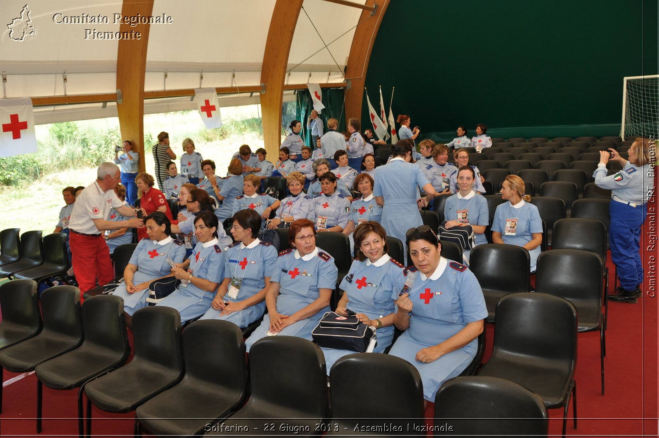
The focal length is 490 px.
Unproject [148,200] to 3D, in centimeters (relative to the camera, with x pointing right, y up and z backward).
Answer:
(-221, 23, -595)

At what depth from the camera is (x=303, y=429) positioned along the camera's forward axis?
8.20 feet

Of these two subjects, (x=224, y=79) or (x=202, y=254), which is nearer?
(x=202, y=254)

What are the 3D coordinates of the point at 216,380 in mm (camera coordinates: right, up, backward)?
(-687, -977, -2957)

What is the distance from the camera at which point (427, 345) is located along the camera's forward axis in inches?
118

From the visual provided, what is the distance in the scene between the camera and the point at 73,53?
26.8 ft

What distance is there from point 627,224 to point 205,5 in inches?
341

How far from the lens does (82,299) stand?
16.5ft

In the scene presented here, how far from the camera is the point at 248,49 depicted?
1148cm

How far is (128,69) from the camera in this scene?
8.85 meters

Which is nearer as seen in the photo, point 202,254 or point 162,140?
point 202,254

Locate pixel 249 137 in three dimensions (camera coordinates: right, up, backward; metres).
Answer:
(-2.05, 2.09, -12.52)

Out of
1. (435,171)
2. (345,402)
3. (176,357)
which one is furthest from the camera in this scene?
(435,171)

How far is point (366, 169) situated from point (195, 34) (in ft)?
17.3

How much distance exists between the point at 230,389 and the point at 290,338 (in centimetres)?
58

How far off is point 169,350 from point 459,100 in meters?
13.4

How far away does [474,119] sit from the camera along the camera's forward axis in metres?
14.9

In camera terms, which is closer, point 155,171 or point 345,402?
point 345,402

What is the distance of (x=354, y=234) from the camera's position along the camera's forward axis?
340cm

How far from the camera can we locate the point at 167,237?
4414mm

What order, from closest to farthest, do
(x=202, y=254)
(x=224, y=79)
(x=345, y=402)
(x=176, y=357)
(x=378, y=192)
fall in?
(x=345, y=402)
(x=176, y=357)
(x=202, y=254)
(x=378, y=192)
(x=224, y=79)

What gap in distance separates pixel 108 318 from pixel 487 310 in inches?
103

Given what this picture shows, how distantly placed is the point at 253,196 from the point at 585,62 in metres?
10.9
